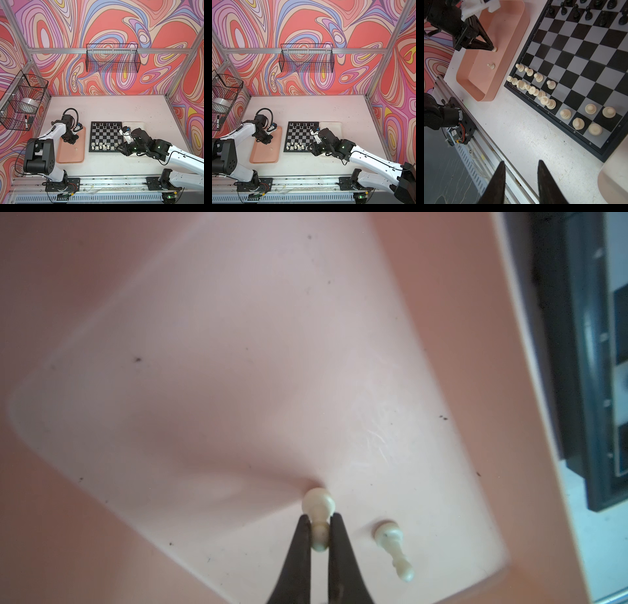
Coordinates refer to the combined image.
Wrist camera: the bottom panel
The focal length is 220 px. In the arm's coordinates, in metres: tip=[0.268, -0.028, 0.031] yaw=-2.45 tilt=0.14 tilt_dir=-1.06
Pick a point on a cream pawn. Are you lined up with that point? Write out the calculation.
Cream pawn: pixel (319, 503)
Where the gripper would land: (312, 508)
Gap right in the image ≈ 0.004 m
Gap up in the image ≈ 0.003 m
Image right, in the arm's axes = (cos(yaw), sin(yaw)) = (cos(-2.45), sin(-2.45)) = (-0.770, -0.638)
Image up, in the arm's axes = (-sin(yaw), cos(yaw)) = (0.638, -0.770)
Move = gap right × image right + gap up × image up = 0.004 × (-0.770, -0.638) + 0.003 × (0.638, -0.770) = (-0.001, -0.005) m
New position = tip + move = (0.268, -0.028) + (-0.001, -0.005) = (0.267, -0.033) m
Length of the move = √((-0.001)² + (-0.005)²) = 0.005 m
Lined up (within 0.02 m)? 0.005 < 0.02, so yes
